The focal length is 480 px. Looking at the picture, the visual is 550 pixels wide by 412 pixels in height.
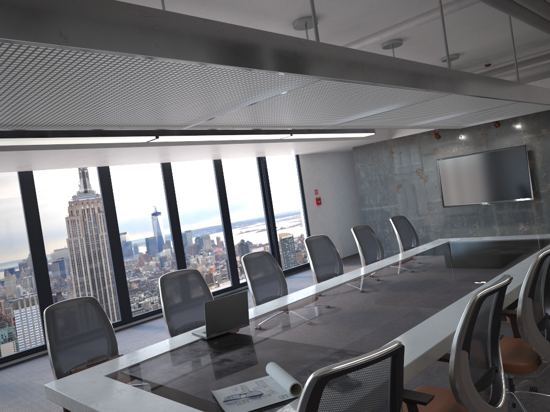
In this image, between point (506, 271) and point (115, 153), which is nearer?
point (506, 271)

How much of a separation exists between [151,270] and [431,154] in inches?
226

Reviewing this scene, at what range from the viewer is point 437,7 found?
4366 mm

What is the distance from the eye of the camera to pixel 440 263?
16.5 ft

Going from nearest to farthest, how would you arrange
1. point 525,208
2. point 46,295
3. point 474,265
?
point 474,265 → point 46,295 → point 525,208

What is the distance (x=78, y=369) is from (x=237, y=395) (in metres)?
1.55

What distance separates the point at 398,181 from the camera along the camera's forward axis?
9.98m

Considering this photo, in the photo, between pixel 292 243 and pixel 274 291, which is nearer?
pixel 274 291

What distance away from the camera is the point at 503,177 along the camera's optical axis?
8390 mm

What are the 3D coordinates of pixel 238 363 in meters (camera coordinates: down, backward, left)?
(0.94, -2.84, 0.22)

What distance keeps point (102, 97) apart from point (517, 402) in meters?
3.11

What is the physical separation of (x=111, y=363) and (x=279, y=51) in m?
2.31

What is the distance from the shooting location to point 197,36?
196 cm

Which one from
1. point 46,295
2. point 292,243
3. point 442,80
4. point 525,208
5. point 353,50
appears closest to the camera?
point 353,50

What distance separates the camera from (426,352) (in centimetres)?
258

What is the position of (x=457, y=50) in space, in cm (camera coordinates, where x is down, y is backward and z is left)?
(-217, -664, -255)

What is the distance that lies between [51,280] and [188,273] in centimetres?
348

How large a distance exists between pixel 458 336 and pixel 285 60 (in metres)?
1.53

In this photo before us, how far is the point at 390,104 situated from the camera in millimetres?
3909

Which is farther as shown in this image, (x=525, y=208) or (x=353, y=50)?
(x=525, y=208)

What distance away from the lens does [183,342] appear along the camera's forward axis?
11.4ft

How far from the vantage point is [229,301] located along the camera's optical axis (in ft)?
11.5

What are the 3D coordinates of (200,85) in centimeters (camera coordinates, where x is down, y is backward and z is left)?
(-61, -241, 38)
